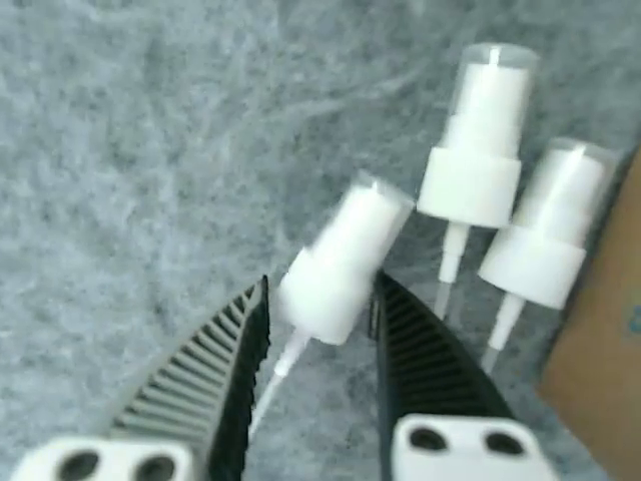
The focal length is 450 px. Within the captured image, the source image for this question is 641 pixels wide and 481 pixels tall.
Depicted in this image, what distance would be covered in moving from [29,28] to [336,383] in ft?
0.41

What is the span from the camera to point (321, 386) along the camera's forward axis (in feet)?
0.45

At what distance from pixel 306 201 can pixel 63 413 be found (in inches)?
3.90

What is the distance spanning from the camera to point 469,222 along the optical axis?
0.11m

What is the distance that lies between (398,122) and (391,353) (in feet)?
0.19

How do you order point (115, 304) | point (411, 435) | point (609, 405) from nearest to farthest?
1. point (411, 435)
2. point (609, 405)
3. point (115, 304)

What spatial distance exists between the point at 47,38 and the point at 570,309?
6.10 inches

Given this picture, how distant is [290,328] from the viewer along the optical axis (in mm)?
132

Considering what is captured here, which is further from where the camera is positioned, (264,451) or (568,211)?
(264,451)

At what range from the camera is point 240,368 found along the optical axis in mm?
96

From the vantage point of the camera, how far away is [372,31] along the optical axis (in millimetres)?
110

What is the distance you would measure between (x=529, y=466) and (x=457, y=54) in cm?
9.2

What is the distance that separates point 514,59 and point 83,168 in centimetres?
10.8

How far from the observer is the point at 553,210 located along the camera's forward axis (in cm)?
10.8

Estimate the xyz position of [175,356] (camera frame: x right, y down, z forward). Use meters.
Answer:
(-0.031, 0.024, 0.096)

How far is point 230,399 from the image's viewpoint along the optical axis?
87 millimetres

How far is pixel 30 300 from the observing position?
0.418 feet

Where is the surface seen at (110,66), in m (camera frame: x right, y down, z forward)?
(-0.051, -0.044, 0.111)

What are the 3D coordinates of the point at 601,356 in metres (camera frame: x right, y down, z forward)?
(0.069, 0.027, 0.111)

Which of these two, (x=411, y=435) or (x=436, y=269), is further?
(x=436, y=269)

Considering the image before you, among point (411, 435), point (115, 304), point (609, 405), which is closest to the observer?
point (411, 435)

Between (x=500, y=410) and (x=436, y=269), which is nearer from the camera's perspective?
(x=500, y=410)

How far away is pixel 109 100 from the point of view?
0.11 m
